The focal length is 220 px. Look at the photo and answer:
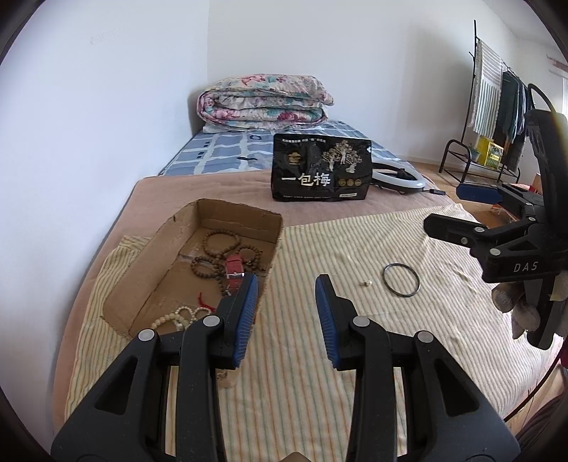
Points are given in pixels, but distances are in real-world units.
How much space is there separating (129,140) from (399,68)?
78.63 inches

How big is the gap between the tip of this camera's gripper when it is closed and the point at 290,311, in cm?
16.6

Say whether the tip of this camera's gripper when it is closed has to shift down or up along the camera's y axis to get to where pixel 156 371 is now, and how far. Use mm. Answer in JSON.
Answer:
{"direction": "down", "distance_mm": 17}

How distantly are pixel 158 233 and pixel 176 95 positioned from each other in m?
0.803

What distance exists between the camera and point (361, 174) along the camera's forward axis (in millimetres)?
489

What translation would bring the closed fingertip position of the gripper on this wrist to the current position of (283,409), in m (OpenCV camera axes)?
(-0.001, 0.162, 0.041)

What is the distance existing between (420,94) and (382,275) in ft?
6.721

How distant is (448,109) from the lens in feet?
5.089

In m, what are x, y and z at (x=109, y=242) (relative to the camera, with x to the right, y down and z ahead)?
(-0.362, 0.038, 0.345)

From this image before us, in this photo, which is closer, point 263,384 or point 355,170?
point 263,384

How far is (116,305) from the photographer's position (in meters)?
0.196

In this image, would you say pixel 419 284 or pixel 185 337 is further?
pixel 419 284

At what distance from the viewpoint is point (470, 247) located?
107 millimetres

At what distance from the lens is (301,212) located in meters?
0.466

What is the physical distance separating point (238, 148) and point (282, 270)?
0.677m

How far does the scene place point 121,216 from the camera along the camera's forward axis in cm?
41.6

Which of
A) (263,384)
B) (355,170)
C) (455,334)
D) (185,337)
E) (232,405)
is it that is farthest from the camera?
(355,170)

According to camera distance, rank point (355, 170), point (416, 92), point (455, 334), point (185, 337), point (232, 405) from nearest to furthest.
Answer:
point (185, 337) → point (232, 405) → point (455, 334) → point (355, 170) → point (416, 92)

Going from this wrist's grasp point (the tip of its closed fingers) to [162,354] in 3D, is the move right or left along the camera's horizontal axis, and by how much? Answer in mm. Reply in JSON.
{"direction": "left", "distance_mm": 46}

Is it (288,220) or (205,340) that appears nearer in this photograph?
(205,340)

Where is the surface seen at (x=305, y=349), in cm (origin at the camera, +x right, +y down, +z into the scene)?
(2.5, 15.0, 23.3)

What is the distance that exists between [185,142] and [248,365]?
1.056 metres

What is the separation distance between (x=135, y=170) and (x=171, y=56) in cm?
54.9

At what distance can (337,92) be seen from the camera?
57.46 inches

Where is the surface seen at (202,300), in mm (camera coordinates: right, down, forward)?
(-113, 104, 272)

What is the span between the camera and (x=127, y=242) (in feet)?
1.130

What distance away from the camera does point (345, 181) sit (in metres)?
0.492
